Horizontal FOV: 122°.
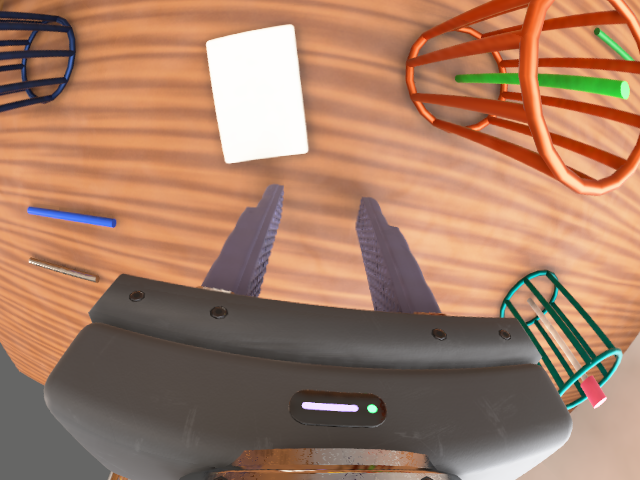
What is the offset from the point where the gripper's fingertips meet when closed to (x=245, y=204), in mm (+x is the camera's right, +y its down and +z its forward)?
(-57, -4, 14)

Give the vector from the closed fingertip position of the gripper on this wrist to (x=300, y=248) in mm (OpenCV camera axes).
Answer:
(-16, 30, 31)

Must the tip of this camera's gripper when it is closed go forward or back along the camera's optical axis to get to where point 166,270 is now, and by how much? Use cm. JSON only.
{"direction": "forward", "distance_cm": 4.3}

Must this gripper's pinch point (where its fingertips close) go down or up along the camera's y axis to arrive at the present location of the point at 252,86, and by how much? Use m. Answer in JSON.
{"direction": "up", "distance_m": 0.077}

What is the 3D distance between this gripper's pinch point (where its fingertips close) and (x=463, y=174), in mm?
112

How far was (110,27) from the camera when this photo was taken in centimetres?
14.9

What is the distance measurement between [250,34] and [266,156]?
8.5 centimetres

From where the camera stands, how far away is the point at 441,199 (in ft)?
0.715

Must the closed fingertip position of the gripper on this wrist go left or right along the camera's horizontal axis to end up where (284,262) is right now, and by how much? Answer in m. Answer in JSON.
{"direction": "left", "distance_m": 0.030}

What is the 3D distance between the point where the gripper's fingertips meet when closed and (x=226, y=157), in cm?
7.5

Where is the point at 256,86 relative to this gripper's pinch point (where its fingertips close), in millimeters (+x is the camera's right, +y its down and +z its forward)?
(-42, -77, -32)

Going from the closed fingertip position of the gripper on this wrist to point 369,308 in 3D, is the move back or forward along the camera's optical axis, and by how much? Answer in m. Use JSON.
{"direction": "forward", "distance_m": 0.061}

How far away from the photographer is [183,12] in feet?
0.496

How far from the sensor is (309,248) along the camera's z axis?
23.8 centimetres

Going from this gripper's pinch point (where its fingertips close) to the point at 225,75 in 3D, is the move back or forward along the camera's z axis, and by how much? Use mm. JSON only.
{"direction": "back", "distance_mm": 36}

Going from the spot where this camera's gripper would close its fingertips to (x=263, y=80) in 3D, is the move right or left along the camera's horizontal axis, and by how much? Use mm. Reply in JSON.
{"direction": "left", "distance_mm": 37}

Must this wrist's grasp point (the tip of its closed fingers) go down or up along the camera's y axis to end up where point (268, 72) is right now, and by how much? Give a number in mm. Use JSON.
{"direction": "up", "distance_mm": 85}

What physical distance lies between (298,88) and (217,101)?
0.055 metres

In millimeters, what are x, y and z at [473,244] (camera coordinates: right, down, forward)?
(132, 4, 236)

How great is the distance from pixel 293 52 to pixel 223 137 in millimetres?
74
